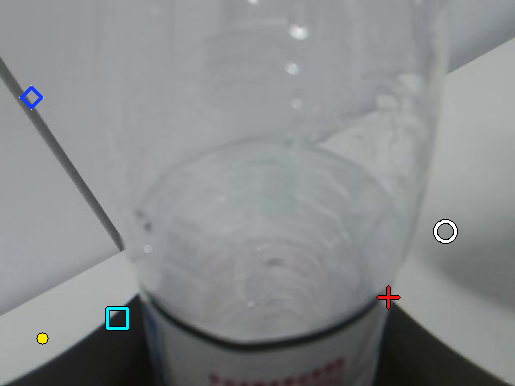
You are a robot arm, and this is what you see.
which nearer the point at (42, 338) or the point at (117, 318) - The point at (117, 318)
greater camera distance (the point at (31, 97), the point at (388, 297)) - The point at (31, 97)
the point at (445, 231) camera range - 275 mm
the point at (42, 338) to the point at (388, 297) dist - 263 mm
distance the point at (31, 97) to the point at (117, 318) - 294 mm
